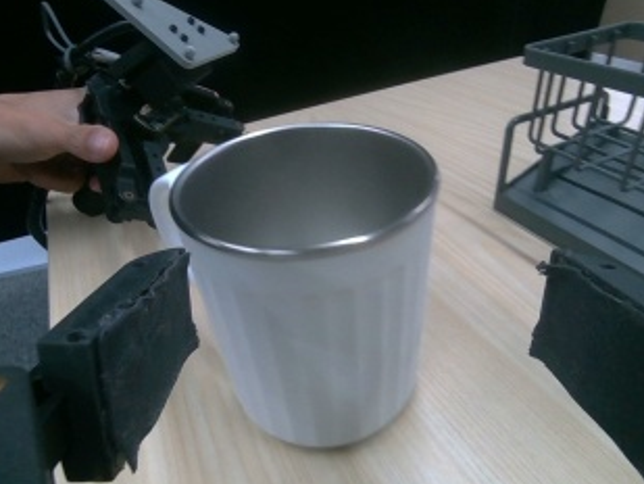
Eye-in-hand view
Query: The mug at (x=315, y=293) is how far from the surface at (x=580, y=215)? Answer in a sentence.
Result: The surface at (x=580, y=215) and the mug at (x=315, y=293) are 20.3 centimetres apart.
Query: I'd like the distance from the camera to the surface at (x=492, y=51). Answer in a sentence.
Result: Relative to the camera, the surface at (x=492, y=51) sits at a depth of 140.9 centimetres.
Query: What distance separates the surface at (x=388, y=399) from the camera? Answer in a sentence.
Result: The photo places the surface at (x=388, y=399) at a depth of 17.4 centimetres.
